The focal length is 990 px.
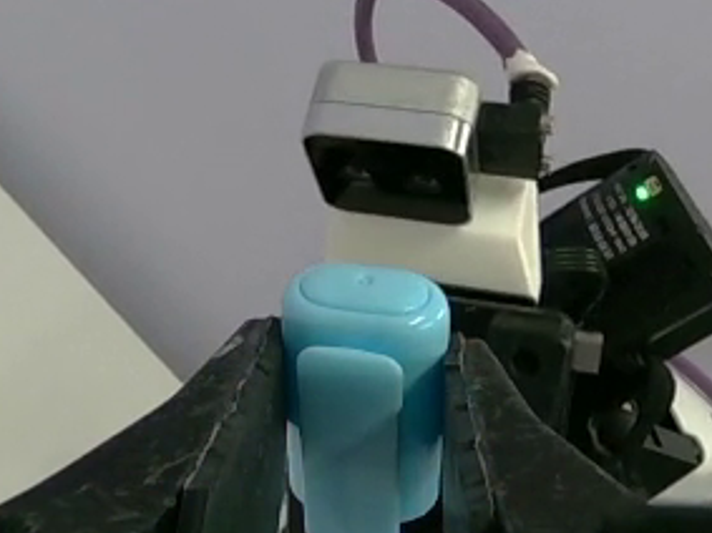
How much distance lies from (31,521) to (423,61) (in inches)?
27.07

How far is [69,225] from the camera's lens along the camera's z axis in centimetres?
85.4

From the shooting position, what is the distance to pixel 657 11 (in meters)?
0.674

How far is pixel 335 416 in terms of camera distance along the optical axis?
0.447 feet

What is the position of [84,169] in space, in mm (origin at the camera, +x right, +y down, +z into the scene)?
(-225, -81, 833)

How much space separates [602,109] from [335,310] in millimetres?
613

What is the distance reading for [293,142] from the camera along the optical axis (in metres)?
0.787

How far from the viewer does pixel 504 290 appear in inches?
10.40

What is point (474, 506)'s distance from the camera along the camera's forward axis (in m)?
0.084

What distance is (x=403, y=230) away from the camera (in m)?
0.265

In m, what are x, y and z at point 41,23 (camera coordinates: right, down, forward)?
(-0.250, -0.194, 0.796)

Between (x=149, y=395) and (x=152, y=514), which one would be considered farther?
(x=149, y=395)

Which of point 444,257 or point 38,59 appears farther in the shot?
point 38,59

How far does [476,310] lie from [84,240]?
659 mm

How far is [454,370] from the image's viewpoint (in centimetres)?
12.5

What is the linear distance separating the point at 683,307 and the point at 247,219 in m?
0.537

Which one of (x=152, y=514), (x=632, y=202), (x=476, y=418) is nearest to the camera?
(x=152, y=514)

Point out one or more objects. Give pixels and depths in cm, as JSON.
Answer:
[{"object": "blue cap", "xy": [363, 411], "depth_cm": 13.5}]
